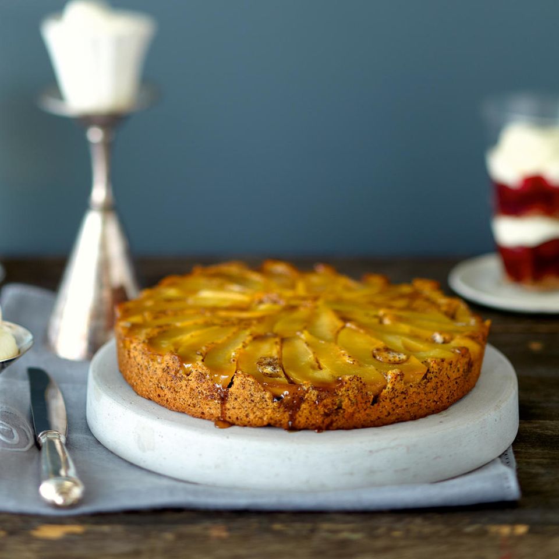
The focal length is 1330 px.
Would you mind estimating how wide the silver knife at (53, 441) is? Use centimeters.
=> roughly 1.8 cm
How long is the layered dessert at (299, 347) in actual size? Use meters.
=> roughly 0.241 m
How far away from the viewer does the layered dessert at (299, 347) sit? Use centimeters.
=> roughly 87.9 cm
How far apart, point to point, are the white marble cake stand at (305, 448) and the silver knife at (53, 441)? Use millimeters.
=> roughly 164 mm
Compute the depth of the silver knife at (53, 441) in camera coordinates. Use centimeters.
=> roughly 84.2 cm
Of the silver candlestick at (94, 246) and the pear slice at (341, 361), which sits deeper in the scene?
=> the silver candlestick
